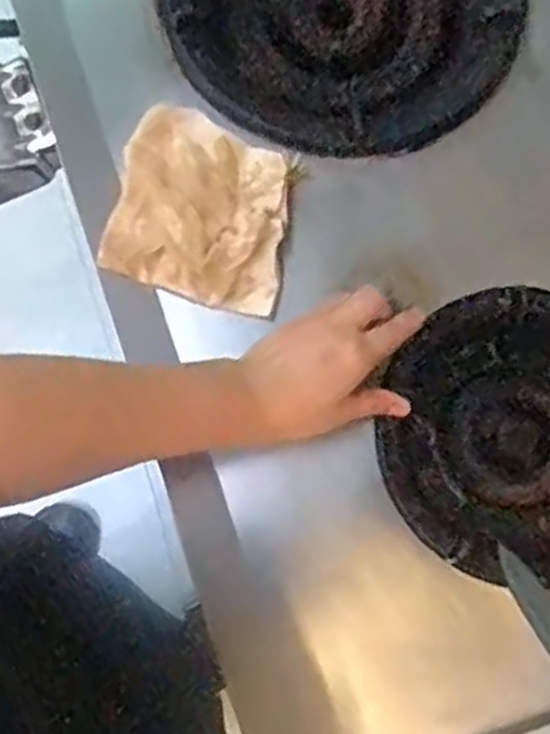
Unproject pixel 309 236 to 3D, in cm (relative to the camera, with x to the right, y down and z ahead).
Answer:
(2.8, -10.6, 69.5)

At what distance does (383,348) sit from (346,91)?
23.9cm

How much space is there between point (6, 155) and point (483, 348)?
0.399 m

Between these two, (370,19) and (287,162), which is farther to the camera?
(370,19)

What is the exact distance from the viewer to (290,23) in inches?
27.38

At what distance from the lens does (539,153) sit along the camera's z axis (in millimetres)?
735

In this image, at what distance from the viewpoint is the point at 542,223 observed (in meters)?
0.739

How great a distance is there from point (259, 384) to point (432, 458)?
0.185 m

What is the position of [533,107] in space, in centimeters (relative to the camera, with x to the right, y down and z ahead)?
(21.8, -21.9, 72.8)

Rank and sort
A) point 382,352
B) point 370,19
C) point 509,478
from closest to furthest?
point 382,352 → point 509,478 → point 370,19

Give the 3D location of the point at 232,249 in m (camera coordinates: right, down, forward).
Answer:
(-0.030, -0.084, 0.607)

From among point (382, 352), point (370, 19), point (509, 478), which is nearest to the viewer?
point (382, 352)

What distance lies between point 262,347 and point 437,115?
264mm

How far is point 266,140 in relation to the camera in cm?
64.6

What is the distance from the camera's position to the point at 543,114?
2.392ft

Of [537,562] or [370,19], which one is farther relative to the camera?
[370,19]

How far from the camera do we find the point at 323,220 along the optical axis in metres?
0.699

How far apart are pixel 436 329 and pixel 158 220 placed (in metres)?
0.217

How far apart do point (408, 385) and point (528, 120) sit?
26.9cm

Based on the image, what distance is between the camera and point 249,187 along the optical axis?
24.56 inches

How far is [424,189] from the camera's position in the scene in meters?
0.730

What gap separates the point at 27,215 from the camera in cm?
145.9

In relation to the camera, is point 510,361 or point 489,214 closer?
point 510,361
